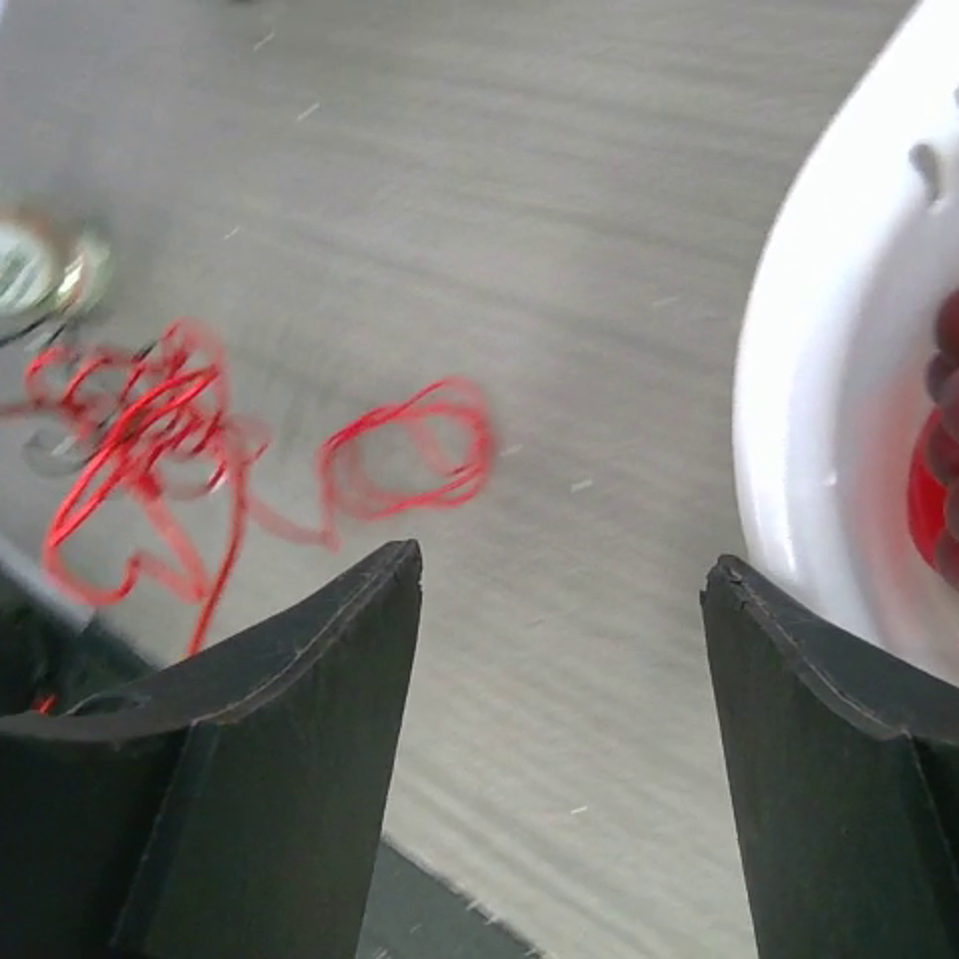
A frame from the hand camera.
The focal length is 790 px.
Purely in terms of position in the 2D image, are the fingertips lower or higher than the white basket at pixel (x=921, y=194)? lower
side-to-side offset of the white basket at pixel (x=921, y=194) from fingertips 7.4 centimeters to the right
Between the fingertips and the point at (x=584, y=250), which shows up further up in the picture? the point at (x=584, y=250)
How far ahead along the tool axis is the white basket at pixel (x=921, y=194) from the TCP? about 6.7 centimeters
